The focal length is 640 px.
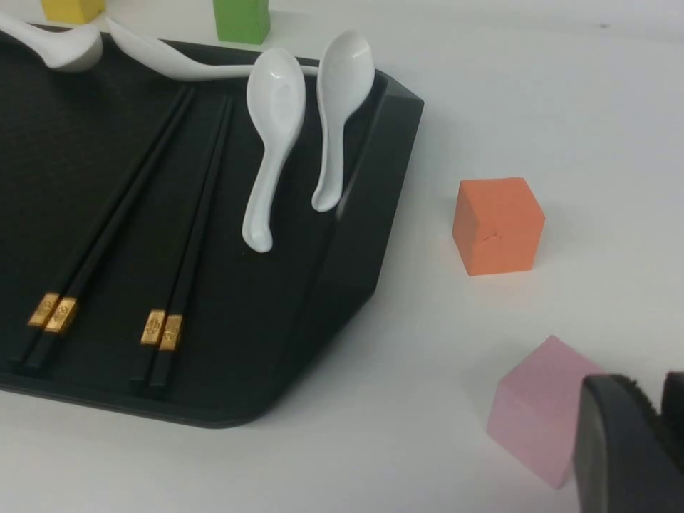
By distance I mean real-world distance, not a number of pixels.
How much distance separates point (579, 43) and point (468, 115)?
6.81 inches

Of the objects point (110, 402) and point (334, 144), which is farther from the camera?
point (334, 144)

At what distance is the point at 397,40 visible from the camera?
0.542 meters

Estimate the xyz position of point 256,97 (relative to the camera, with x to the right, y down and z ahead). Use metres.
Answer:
(-0.054, -0.101, 0.421)

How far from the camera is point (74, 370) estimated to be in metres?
0.279

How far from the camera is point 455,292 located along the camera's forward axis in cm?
31.9

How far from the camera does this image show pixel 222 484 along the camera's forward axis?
9.47 inches

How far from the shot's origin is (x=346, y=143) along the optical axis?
1.335ft

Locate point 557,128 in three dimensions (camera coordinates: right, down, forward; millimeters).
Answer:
(150, -89, 442)

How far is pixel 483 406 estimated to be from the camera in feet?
0.878

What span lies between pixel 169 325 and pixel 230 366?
36 millimetres

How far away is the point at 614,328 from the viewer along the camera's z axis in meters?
0.301

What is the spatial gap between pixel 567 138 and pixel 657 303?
15.7 centimetres

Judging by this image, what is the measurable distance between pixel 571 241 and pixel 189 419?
22.0 cm

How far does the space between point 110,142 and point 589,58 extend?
14.90 inches

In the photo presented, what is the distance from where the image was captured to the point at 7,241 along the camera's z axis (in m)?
0.340

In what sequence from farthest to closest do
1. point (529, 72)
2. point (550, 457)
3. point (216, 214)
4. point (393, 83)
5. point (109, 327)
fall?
point (529, 72) → point (393, 83) → point (216, 214) → point (109, 327) → point (550, 457)

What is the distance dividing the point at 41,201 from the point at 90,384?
0.443ft

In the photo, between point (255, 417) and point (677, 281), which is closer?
point (255, 417)

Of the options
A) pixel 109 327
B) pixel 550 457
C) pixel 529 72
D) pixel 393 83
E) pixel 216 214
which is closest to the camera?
pixel 550 457

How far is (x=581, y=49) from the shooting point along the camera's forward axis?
0.541 metres

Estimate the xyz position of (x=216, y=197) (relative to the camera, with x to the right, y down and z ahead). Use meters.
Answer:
(-0.070, -0.033, 0.370)

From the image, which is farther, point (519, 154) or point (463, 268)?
point (519, 154)
